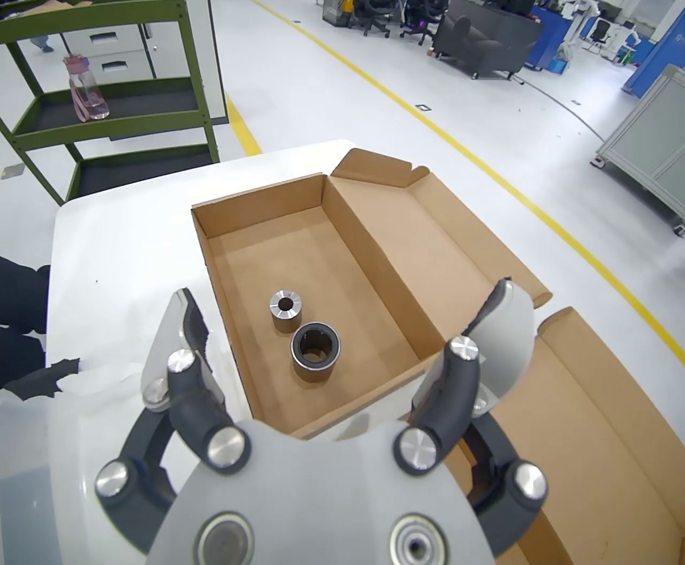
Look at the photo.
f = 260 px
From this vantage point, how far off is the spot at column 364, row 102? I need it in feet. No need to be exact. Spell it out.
Six feet
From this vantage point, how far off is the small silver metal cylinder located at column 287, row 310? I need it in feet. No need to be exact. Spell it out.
One foot
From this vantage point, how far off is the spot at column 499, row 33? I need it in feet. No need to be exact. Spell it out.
Seven feet
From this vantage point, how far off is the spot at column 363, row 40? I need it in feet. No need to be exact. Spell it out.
Nine feet
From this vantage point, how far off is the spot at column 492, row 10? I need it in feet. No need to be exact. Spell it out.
Seven feet
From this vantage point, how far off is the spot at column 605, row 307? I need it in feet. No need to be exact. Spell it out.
Four feet
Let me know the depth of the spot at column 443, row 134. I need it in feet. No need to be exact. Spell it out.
Six feet
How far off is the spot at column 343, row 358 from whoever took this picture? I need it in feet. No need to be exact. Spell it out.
One foot
